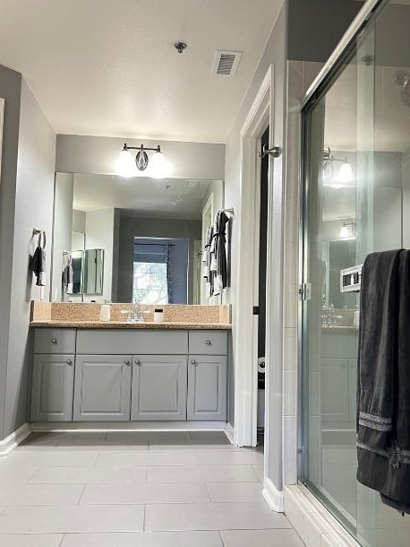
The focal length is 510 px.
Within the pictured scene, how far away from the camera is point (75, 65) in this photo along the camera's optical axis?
3.29m

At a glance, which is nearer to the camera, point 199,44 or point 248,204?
point 199,44

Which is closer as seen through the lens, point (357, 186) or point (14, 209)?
point (357, 186)

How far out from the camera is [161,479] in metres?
2.79

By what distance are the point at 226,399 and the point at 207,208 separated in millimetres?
1724

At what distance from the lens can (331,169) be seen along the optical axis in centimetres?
215

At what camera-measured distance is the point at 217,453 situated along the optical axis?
339 cm

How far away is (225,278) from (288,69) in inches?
76.6

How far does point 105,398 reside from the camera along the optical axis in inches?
155

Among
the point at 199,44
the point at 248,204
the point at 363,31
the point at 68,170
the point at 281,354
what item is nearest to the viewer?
the point at 363,31

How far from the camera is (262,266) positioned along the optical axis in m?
4.20

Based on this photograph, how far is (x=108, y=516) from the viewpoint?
2240 millimetres

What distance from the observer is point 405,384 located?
4.36 feet

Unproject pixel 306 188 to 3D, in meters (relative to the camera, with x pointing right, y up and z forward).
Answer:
(0.48, 0.40, 2.43)

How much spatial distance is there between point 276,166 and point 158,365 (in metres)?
1.99

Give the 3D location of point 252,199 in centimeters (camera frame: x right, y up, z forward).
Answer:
(34, 53, 370)

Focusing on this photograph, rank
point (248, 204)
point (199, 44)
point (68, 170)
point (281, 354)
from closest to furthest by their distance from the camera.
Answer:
point (281, 354) < point (199, 44) < point (248, 204) < point (68, 170)

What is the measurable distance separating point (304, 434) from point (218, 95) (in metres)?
2.44

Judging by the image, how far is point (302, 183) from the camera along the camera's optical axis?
97.4 inches

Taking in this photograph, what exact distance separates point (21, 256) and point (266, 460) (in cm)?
212

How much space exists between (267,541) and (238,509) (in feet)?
1.17

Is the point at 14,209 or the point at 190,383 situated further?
the point at 190,383

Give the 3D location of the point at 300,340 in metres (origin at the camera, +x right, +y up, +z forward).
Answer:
(0.44, -0.31, 2.40)
